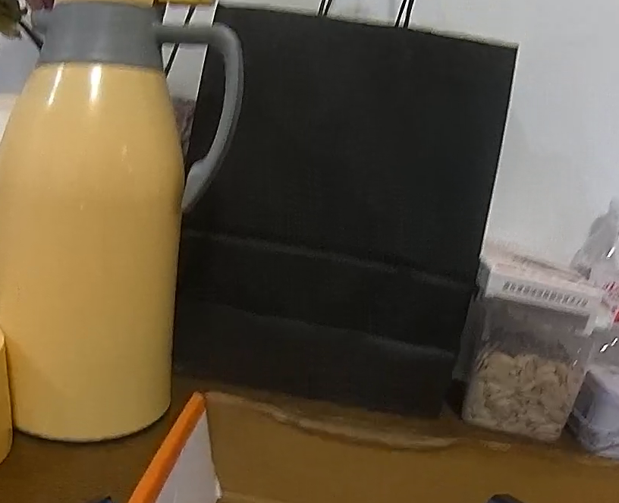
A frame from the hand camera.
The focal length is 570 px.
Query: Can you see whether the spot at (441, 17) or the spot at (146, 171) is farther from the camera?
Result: the spot at (441, 17)
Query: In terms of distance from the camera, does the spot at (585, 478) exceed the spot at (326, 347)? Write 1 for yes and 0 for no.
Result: 0
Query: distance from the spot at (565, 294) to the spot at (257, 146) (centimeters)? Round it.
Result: roughly 27 cm
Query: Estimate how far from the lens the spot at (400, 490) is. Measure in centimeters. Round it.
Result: roughly 30 cm
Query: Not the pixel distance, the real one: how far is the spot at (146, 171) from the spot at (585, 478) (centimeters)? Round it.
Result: roughly 33 cm
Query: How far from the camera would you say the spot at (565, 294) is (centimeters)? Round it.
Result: roughly 40 cm
